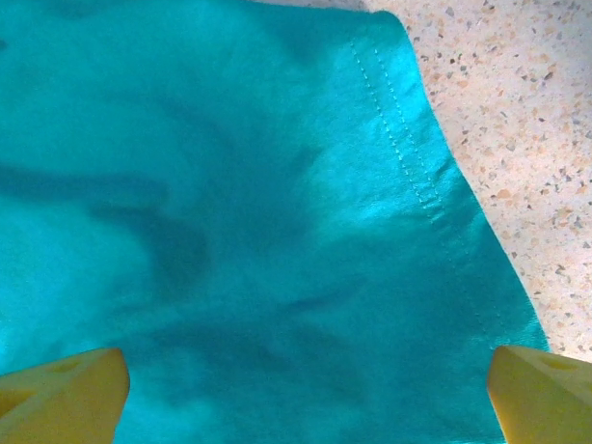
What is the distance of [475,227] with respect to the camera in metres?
0.137

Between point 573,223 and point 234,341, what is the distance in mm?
133

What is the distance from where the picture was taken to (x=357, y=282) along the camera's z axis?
0.143m

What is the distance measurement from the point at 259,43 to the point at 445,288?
0.379 feet

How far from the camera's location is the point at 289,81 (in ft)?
0.473

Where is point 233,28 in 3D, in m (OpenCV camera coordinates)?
(-0.024, -0.074, 0.145)

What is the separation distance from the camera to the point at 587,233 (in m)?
0.131

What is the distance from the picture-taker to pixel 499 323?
13.5 cm

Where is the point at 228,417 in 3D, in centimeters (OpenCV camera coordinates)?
(-2.7, 7.8, 14.9)

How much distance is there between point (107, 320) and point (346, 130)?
124 mm

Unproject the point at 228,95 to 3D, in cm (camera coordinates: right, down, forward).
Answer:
(-2.6, -4.9, 14.8)

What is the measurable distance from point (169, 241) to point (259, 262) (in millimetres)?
38

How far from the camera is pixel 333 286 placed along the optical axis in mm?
144

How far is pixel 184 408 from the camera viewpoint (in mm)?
151

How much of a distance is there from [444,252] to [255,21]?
0.112m

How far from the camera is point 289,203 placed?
145 mm

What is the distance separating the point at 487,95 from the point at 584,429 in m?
0.113

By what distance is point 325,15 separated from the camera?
142mm
